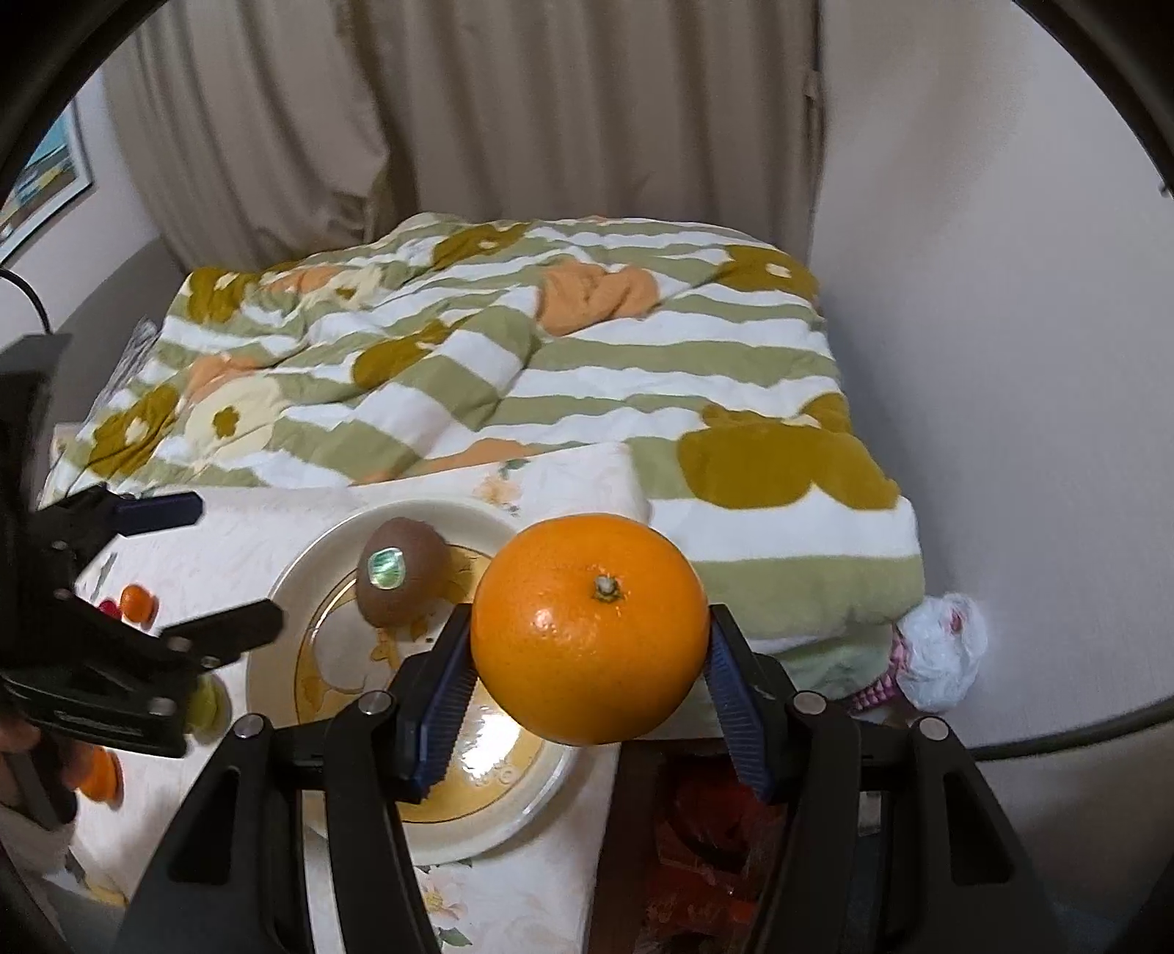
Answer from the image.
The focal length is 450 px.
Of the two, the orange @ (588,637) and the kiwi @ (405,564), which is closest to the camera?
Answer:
the orange
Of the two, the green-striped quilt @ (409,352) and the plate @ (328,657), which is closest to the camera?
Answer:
the plate
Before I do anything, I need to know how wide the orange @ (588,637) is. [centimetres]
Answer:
5.3 cm
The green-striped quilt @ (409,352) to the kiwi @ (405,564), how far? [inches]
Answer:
21.3 in
